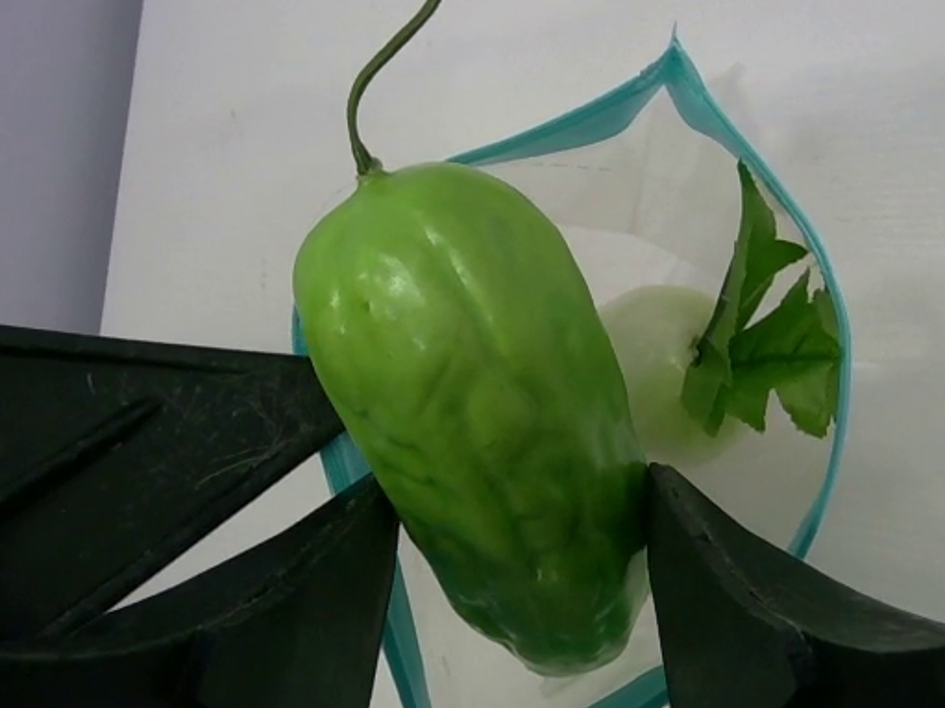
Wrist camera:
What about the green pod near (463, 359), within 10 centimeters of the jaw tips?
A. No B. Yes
B
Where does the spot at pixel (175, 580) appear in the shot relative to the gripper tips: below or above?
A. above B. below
B
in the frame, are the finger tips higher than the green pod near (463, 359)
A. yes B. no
B
